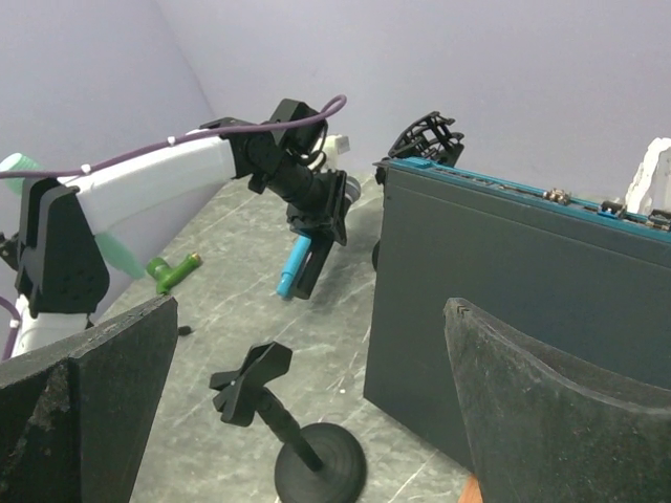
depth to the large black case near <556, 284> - 0.353 metres
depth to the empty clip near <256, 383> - 0.387 metres
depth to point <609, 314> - 0.331 metres
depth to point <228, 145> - 0.524 metres
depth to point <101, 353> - 0.098 metres
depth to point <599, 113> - 0.645 metres
